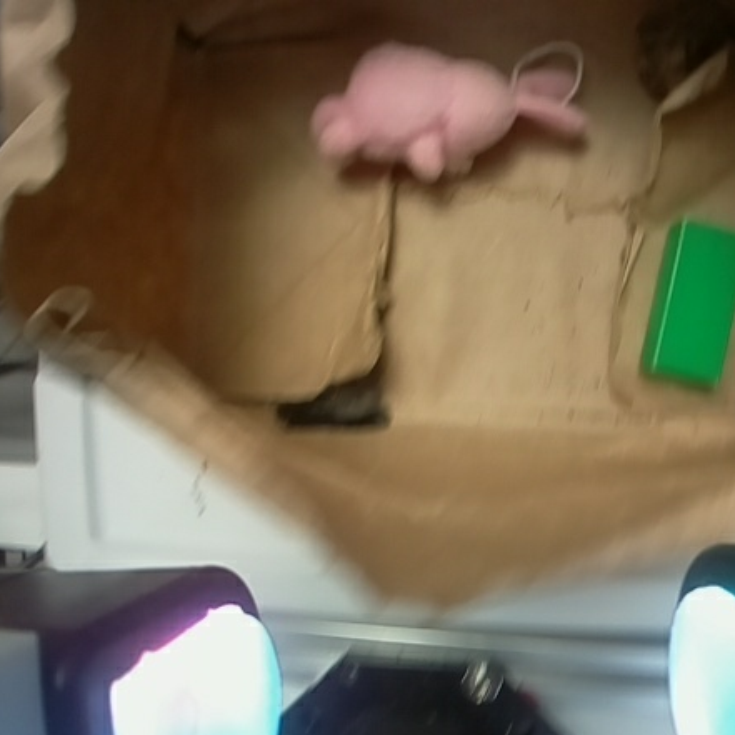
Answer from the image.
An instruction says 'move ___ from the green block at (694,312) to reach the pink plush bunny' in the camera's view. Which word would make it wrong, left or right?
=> right
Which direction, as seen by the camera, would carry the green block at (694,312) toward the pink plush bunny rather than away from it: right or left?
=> left
